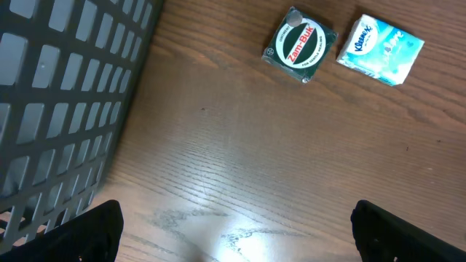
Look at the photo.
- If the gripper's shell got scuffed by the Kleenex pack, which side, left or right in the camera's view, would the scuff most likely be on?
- right
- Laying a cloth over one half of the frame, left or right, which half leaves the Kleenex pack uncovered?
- left
